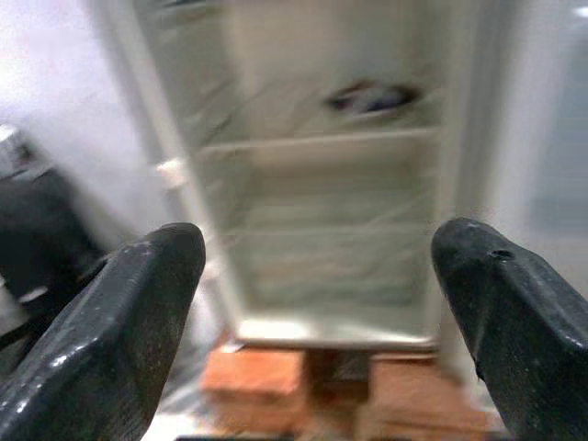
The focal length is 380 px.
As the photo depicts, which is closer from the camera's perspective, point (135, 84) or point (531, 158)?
point (531, 158)

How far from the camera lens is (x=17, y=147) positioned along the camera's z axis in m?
0.976

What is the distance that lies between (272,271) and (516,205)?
20.50 inches

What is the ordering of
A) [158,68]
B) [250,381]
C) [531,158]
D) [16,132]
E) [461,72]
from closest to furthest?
[531,158] < [461,72] < [158,68] < [250,381] < [16,132]

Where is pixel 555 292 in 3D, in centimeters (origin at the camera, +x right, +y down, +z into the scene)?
(4.5, 1.2, 6.4)

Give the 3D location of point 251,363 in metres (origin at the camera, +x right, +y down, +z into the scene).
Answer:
(-0.093, 0.305, 0.799)

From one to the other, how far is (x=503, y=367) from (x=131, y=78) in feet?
1.747

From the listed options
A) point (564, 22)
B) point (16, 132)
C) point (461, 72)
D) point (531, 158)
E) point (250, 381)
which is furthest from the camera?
point (16, 132)

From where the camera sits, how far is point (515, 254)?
7.4cm

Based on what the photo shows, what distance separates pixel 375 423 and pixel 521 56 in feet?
2.273

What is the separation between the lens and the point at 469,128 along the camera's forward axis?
44.7cm

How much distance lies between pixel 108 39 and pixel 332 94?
37.4 centimetres

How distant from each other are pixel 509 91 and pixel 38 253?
0.951m

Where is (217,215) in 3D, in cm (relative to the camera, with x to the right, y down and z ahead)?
(-14.3, -1.0, 69.2)

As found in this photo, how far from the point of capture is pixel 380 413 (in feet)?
2.337

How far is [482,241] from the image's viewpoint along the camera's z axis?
83 millimetres

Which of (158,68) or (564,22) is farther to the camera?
(158,68)

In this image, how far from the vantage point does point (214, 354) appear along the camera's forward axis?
2.726ft

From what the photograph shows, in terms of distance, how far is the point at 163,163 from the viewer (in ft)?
1.823

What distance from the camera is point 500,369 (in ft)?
0.237

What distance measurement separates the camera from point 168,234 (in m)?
0.085

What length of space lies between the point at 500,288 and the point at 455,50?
0.450 metres

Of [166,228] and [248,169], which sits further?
[248,169]
